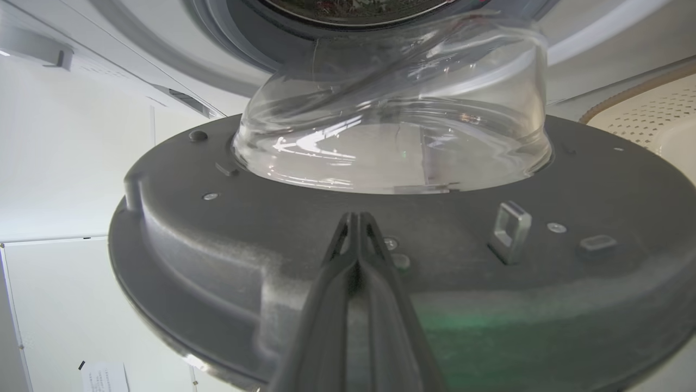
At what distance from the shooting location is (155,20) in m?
0.201

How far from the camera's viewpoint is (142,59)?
234 mm

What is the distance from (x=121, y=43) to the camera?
20.6 cm

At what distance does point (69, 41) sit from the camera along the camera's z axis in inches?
7.57

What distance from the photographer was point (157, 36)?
0.217m

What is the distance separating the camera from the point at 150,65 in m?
0.249
